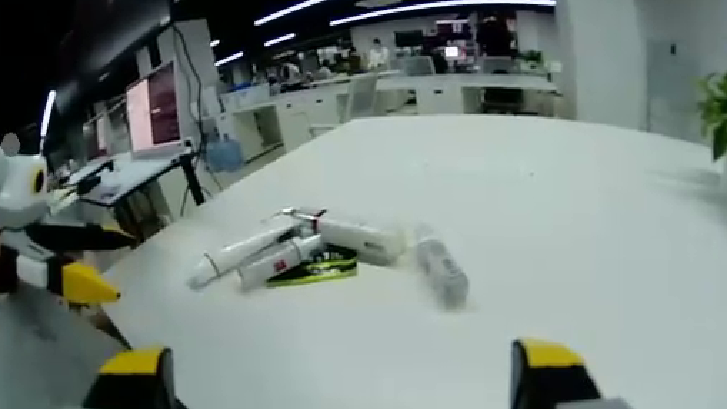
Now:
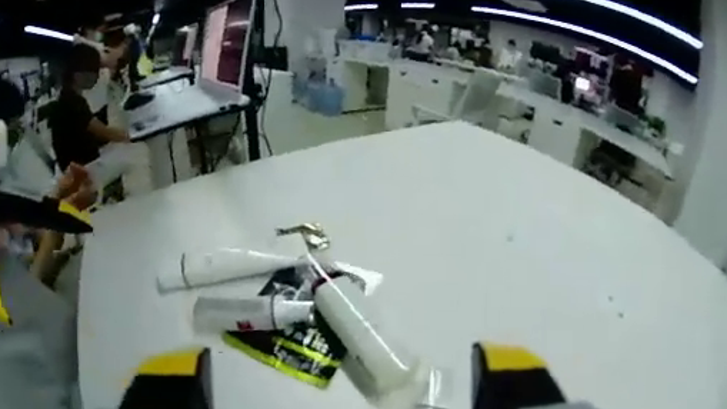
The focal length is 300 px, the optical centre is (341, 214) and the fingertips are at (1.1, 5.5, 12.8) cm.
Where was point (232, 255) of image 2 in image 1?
[241, 244]
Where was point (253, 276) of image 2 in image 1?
[265, 248]
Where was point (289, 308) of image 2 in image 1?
[305, 242]
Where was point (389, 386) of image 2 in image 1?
[395, 253]
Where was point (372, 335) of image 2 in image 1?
[366, 226]
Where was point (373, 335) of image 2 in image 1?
[366, 229]
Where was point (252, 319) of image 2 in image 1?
[284, 258]
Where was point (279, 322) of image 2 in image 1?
[303, 253]
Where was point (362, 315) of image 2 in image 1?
[351, 223]
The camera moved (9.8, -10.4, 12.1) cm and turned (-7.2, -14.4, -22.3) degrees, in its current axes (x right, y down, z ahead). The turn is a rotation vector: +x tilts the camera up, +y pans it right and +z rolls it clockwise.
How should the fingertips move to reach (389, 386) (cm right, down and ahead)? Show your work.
In image 1: (395, 253)
Lens distortion: too large to triangulate
Depth by eye ≈ 22.1 cm
Right of the camera ≈ 4.1 cm
Down from the camera ≈ 14.5 cm
From the fingertips = (right, down, depth) - fingertips = (4.1, 14.5, 22.1) - (1.1, 5.5, 12.8) = (3.0, 9.0, 9.3) cm
Would closing now pinch that exact spot? no
